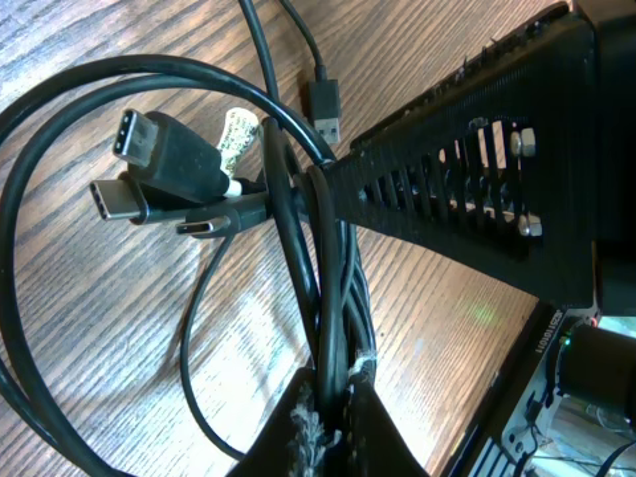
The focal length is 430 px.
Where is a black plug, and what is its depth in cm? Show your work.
Pixel: (171, 158)
Edge pixels: (163, 191), (193, 131)
Size in pixels = sqrt((193 - 163)**2 + (191 - 131)**2) = 67 px
Physical size ~ 1.9 cm
Depth = focal length * physical size / size in pixels = 430 * 1.9 / 67 = 12.2 cm
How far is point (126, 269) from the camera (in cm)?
17.2
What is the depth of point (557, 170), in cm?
9.3
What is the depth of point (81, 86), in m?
0.153
